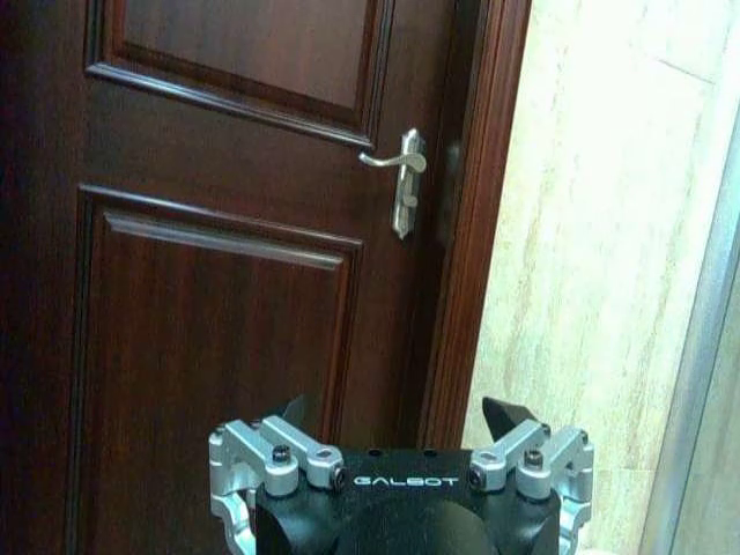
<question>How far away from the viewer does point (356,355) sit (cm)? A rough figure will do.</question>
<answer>73 cm from the camera.</answer>
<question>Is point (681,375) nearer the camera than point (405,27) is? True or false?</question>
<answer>False.</answer>
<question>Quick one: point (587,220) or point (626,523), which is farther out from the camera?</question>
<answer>That's point (626,523).</answer>
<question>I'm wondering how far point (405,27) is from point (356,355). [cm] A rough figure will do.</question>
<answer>46 cm</answer>
